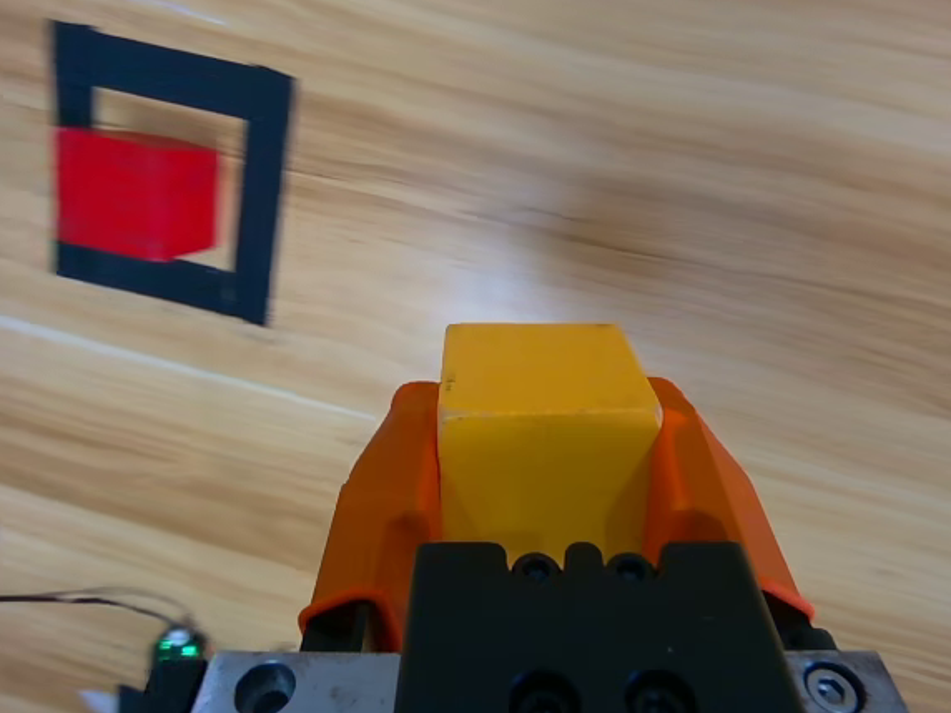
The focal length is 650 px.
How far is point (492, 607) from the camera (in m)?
0.075
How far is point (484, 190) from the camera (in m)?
0.250
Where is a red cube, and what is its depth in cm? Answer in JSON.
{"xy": [137, 193], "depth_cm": 22.6}
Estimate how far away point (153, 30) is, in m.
0.248
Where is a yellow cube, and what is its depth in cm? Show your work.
Location: (547, 408)
Endpoints: (439, 442), (652, 442)
Size in the image = 652 - 439 = 213 px
Actual size ≈ 3.9 cm
Distance = focal length * actual size / size in the image = 650 * 3.9 / 213 = 11.9 cm
